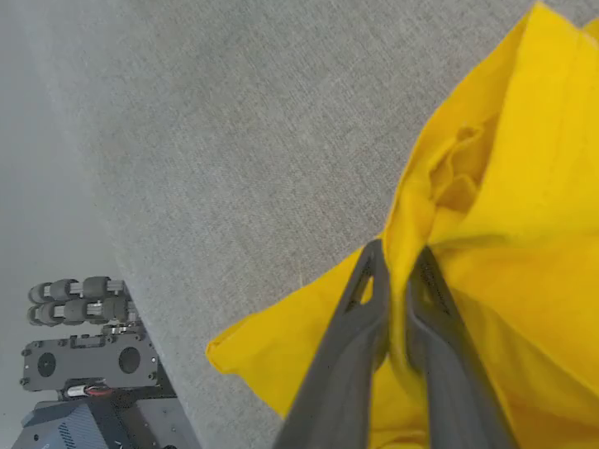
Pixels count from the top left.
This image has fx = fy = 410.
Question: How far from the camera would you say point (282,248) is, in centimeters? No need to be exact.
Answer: It's roughly 16 cm from the lens.

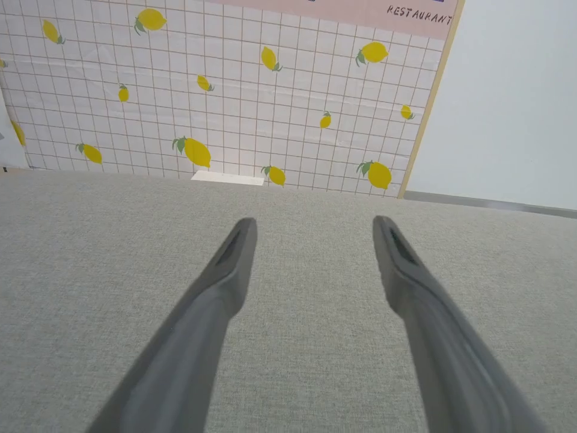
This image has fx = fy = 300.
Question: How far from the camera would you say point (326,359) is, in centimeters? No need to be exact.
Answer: It's roughly 21 cm from the lens.

